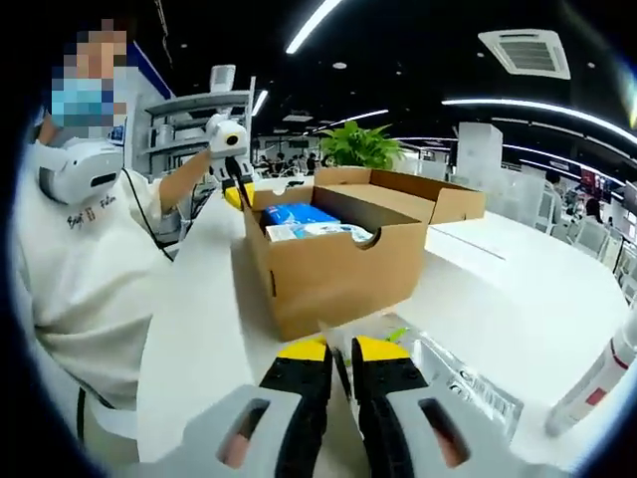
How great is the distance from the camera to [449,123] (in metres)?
4.274

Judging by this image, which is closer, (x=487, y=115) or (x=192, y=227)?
(x=192, y=227)

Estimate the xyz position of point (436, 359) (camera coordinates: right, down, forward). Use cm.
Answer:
(8.3, 9.6, 13.8)

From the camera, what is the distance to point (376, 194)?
1.190 feet

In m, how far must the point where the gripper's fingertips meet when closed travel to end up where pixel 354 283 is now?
0.051

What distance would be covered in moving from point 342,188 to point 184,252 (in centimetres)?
33.6

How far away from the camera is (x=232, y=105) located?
84.04 inches

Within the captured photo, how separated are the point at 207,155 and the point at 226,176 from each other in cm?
13.4

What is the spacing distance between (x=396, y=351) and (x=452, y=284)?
0.698 ft

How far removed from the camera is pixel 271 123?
4.622 metres

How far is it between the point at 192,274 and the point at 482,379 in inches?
14.28

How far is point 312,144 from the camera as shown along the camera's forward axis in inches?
196.53

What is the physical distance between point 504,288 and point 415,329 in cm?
18.6

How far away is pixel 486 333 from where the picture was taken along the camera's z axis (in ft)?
0.534

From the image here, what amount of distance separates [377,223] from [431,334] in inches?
5.87

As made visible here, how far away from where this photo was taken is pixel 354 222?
1.017 feet

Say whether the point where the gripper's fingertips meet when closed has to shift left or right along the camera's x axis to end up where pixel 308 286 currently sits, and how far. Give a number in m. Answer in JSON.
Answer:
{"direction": "left", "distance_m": 0.032}

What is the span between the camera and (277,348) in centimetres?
15.8

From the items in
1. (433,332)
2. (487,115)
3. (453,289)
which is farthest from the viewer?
(487,115)

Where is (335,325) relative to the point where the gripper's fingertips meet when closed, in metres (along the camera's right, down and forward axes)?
(-0.011, 0.021, 0.057)

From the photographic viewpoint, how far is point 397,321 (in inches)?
7.61

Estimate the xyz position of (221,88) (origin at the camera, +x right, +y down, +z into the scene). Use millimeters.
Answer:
(-1397, -1896, 1748)

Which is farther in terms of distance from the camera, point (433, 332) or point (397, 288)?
point (397, 288)

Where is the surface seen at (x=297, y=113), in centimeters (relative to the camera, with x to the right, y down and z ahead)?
(-97.3, -328.4, 450.0)

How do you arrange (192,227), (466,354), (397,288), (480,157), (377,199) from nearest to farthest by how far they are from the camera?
(466,354)
(397,288)
(377,199)
(192,227)
(480,157)

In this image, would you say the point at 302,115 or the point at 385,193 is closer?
the point at 385,193

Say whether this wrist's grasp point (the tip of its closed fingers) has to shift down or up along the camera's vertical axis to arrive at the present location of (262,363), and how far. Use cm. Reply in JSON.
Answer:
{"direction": "down", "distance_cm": 4.2}
